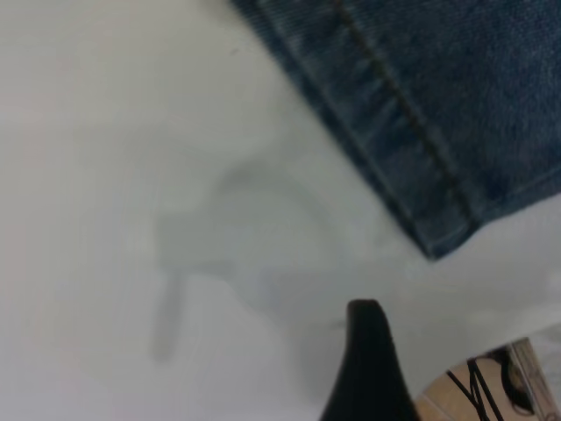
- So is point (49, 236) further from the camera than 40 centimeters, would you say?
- No.
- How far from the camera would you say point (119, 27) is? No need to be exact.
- Point (119, 27) sits 15 centimeters from the camera.
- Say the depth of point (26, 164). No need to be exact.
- By my estimate, point (26, 164) is 16 centimeters from the camera.
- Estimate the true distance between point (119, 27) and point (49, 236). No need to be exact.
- The estimated distance from point (49, 236) to point (119, 27) is 7 centimeters.
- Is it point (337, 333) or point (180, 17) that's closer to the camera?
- In the comparison between point (337, 333) and point (180, 17), the closer to the camera is point (180, 17).
